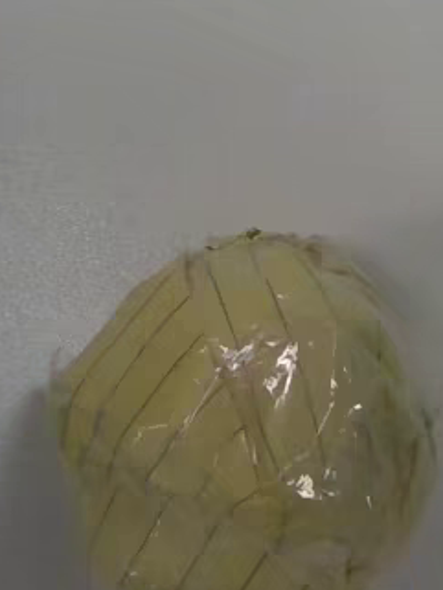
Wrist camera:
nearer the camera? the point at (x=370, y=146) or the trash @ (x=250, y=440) the trash @ (x=250, y=440)
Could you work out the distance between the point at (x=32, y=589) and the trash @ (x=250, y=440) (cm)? 8.5 cm
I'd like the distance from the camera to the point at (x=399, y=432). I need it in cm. 10.9 cm
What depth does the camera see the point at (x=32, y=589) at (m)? 0.162 m
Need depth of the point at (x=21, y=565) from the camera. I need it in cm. 16.3 cm
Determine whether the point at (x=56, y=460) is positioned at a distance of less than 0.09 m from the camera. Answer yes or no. no
